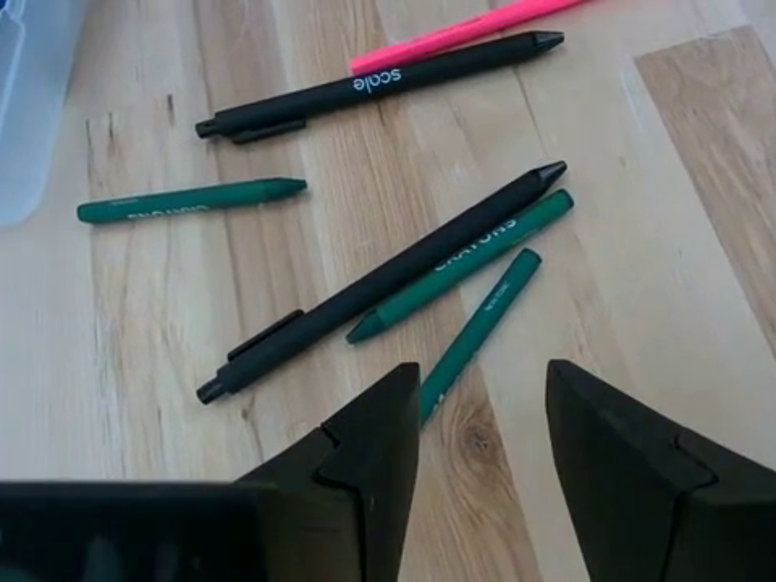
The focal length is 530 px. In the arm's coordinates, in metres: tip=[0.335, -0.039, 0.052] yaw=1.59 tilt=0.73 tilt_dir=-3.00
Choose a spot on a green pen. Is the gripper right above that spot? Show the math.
Green pen: pixel (275, 188)
Where the gripper would land: (494, 425)
Gap right in the image ≈ -0.075 m
Gap up in the image ≈ 0.085 m
Image right, in the arm's axes = (cos(yaw), sin(yaw)) = (cos(1.59), sin(1.59)) = (-0.019, 1.000)
Image up, in the arm's axes = (-sin(yaw), cos(yaw)) = (-1.000, -0.019)
Move = gap right × image right + gap up × image up = -0.075 × (-0.019, 1.000) + 0.085 × (-1.000, -0.019) = (-0.084, -0.077) m
Target = tip + move = (0.335, -0.039) + (-0.084, -0.077) = (0.251, -0.116) m
Distance to move = √((-0.084)² + (-0.077)²) = 0.114 m
Lined up (within 0.02 m)? 0.114 ≥ 0.02, so no
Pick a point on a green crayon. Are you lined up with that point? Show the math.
Green crayon: pixel (432, 285)
Where the gripper would land: (494, 425)
Gap right in the image ≈ -0.018 m
Gap up in the image ≈ 0.044 m
Image right, in the arm's axes = (cos(yaw), sin(yaw)) = (cos(1.59), sin(1.59)) = (-0.019, 1.000)
Image up, in the arm's axes = (-sin(yaw), cos(yaw)) = (-1.000, -0.019)
Move = gap right × image right + gap up × image up = -0.018 × (-0.019, 1.000) + 0.044 × (-1.000, -0.019) = (-0.044, -0.019) m
Target = tip + move = (0.335, -0.039) + (-0.044, -0.019) = (0.291, -0.058) m
Distance to move = √((-0.044)² + (-0.019)²) = 0.048 m
Lined up (within 0.02 m)? 0.048 ≥ 0.02, so no
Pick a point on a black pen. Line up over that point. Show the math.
Black pen: pixel (267, 118)
Where the gripper would land: (494, 425)
Gap right in the image ≈ -0.081 m
Gap up in the image ≈ 0.115 m
Image right, in the arm's axes = (cos(yaw), sin(yaw)) = (cos(1.59), sin(1.59)) = (-0.019, 1.000)
Image up, in the arm's axes = (-sin(yaw), cos(yaw)) = (-1.000, -0.019)
Move = gap right × image right + gap up × image up = -0.081 × (-0.019, 1.000) + 0.115 × (-1.000, -0.019) = (-0.113, -0.083) m
Target = tip + move = (0.335, -0.039) + (-0.113, -0.083) = (0.222, -0.122) m
Distance to move = √((-0.113)² + (-0.083)²) = 0.140 m
Lined up before the move (within 0.02 m)? 0.140 ≥ 0.02, so no
